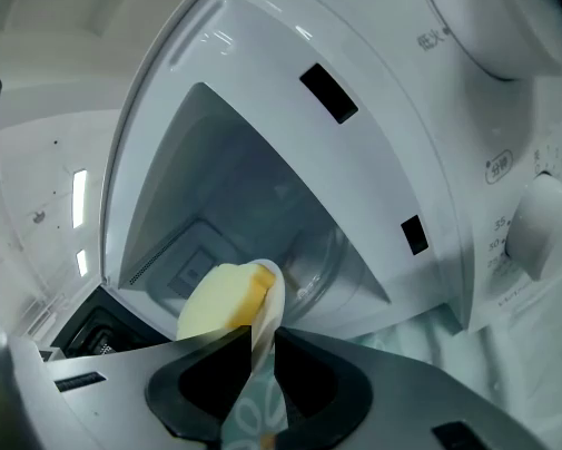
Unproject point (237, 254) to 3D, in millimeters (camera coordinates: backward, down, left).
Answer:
(-421, 76, 112)

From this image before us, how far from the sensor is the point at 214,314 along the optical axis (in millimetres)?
124

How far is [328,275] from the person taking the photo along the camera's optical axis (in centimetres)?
17.7

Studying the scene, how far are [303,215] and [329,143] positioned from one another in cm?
30.6

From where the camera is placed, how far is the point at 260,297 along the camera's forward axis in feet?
0.395

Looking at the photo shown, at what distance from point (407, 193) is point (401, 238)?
1.01 inches

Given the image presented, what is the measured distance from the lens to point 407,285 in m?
0.096

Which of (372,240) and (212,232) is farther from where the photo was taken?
(212,232)

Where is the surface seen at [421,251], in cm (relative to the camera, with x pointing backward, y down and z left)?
(-8.4, 1.3, -8.3)

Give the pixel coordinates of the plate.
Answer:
(268, 310)

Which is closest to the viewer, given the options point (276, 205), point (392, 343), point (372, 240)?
point (372, 240)

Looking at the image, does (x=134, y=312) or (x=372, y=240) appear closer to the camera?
(x=372, y=240)

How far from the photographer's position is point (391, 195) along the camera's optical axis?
73mm

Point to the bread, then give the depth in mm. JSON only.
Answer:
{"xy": [216, 303], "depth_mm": 130}

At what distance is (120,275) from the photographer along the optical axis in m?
0.157

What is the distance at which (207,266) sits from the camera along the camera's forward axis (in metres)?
0.358

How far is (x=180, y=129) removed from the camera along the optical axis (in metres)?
0.082

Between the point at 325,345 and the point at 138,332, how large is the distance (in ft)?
0.915

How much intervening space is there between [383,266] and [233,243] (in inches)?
15.06
